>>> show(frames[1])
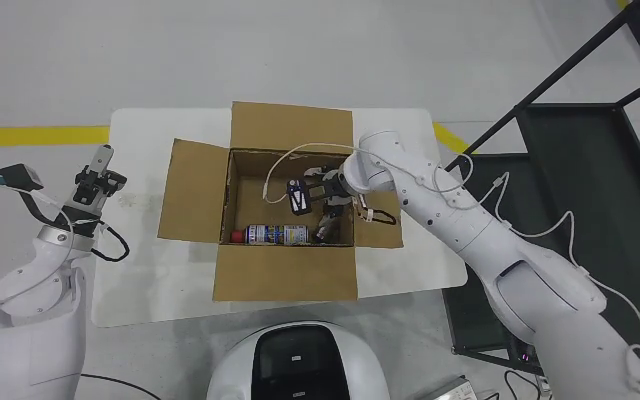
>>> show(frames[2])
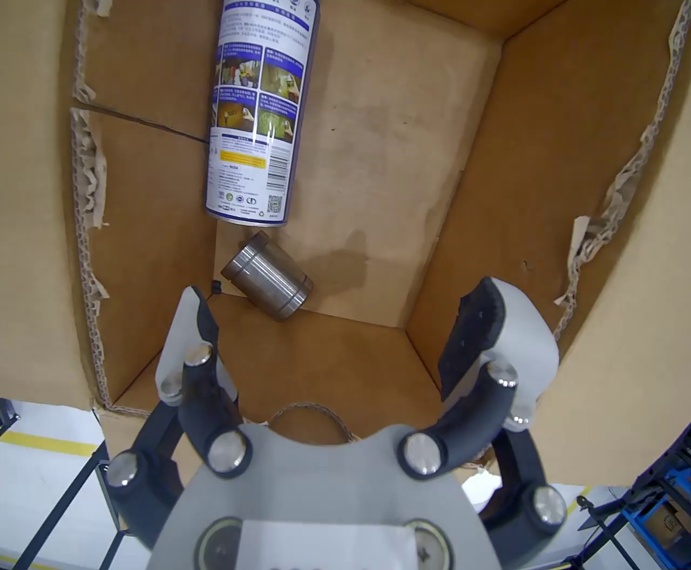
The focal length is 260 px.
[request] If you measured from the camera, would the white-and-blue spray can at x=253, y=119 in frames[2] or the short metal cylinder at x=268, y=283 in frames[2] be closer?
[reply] The white-and-blue spray can.
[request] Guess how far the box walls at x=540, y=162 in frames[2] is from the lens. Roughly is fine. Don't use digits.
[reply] Six inches.
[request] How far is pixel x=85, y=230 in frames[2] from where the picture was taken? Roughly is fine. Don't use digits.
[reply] Four inches.
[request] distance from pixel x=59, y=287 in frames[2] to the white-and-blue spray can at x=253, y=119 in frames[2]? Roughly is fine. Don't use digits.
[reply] Five inches.
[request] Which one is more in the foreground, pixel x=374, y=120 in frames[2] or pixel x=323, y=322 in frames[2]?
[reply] Pixel x=374, y=120 in frames[2].
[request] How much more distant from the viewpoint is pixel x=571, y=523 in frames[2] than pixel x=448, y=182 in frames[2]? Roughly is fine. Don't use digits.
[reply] Fifty-eight inches.
